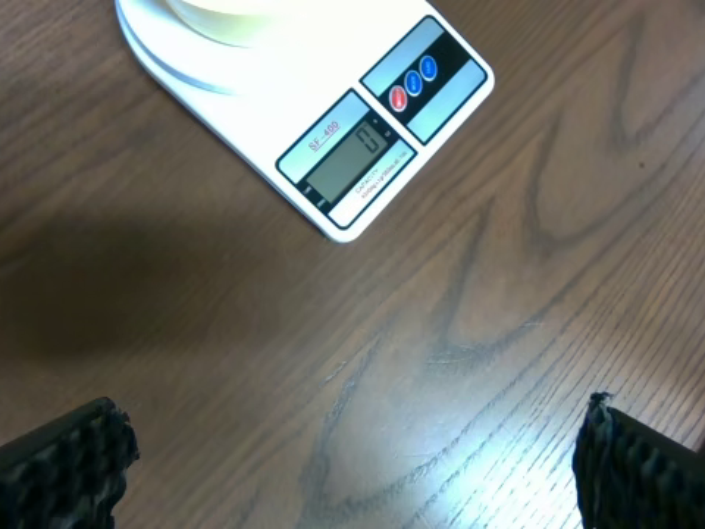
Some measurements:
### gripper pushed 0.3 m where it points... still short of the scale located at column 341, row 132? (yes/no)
No.

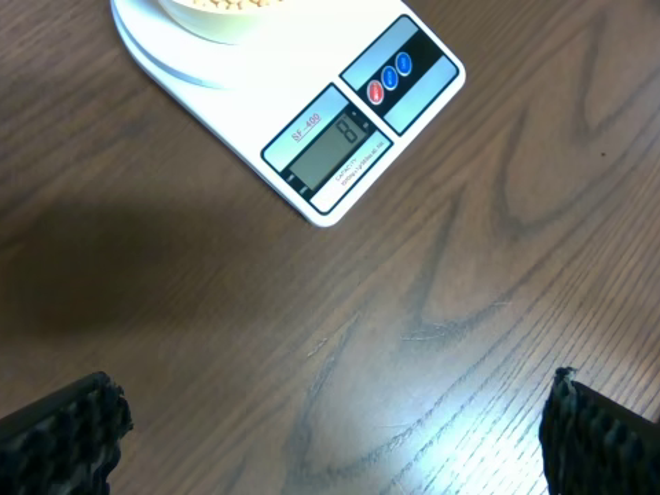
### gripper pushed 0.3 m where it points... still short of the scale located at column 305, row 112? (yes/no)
No.

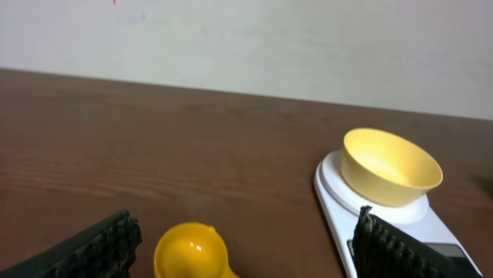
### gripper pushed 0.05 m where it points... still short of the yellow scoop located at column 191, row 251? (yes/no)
Yes.

